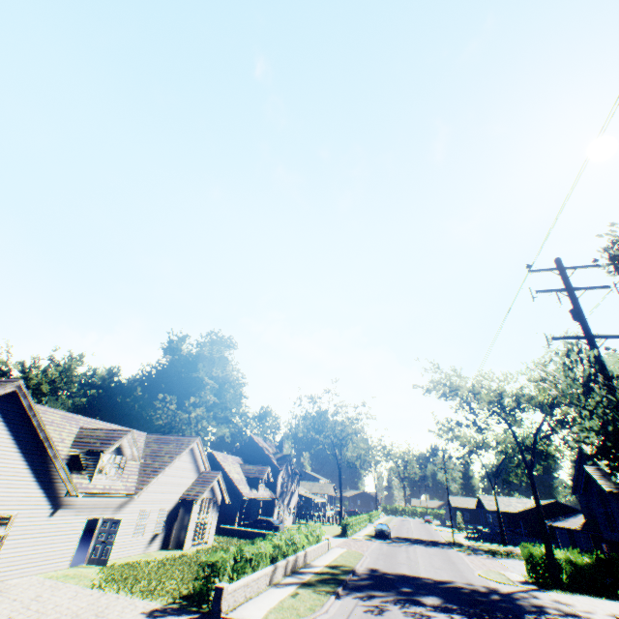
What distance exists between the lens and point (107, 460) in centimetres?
2069

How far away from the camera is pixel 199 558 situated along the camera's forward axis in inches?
816

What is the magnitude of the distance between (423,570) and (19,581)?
2524cm

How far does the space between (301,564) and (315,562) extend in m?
2.00

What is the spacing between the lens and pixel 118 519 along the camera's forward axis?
18250mm

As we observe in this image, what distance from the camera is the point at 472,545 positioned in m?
42.3

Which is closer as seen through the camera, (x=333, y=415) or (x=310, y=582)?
(x=310, y=582)

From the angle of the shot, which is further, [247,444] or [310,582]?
[247,444]

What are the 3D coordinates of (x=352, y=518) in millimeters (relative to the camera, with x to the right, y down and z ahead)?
(6006, 29219, 43188)

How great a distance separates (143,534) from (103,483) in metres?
5.37

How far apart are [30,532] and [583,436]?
24103mm

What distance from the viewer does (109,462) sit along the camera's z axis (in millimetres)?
20578

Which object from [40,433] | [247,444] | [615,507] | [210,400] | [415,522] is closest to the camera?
[40,433]

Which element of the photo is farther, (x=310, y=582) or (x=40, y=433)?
(x=310, y=582)

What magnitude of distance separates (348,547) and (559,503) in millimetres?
43566

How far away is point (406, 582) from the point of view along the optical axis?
1981 cm

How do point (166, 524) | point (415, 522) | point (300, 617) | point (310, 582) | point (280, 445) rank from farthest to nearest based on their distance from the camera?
1. point (415, 522)
2. point (280, 445)
3. point (166, 524)
4. point (310, 582)
5. point (300, 617)

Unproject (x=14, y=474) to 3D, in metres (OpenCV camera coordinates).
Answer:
(-13.61, 7.60, 14.26)

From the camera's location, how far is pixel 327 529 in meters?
45.1

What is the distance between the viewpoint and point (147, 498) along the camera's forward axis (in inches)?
846

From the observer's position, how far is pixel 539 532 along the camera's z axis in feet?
164

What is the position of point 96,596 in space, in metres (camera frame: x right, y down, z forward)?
(-8.92, 11.99, 12.95)

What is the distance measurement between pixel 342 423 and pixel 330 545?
1155 inches
